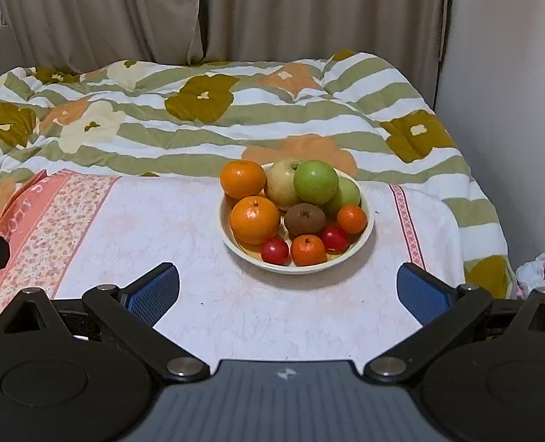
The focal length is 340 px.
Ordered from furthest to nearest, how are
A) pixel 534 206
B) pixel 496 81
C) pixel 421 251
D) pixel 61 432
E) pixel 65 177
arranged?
pixel 496 81 > pixel 534 206 > pixel 65 177 > pixel 421 251 > pixel 61 432

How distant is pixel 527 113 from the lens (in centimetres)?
73.5

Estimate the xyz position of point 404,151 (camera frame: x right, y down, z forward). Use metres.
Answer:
(0.349, -0.181, 0.857)

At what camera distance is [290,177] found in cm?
43.3

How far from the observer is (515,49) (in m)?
0.730

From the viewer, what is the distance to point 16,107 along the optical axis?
103.6 cm

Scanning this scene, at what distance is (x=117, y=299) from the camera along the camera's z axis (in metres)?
0.094

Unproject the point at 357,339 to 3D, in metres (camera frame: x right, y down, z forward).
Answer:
(0.087, 0.125, 0.338)

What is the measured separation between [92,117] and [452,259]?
1133 millimetres

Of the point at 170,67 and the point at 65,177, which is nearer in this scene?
the point at 65,177

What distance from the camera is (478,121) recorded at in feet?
3.377

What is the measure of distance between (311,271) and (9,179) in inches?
39.03

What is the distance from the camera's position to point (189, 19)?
111.9 centimetres

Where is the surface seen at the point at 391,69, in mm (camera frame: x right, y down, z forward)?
(409, -519, 1060)

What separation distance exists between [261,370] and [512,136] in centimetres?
108.4

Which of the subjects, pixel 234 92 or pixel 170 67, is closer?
pixel 234 92

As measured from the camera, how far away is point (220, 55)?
1.324 m

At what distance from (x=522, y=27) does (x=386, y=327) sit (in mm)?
929

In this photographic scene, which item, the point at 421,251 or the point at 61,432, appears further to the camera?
the point at 421,251

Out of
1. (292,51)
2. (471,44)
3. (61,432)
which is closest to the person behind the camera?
(61,432)

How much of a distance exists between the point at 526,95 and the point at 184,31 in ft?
3.970

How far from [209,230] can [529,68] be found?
0.923 meters

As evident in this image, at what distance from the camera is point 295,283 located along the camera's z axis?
392 mm
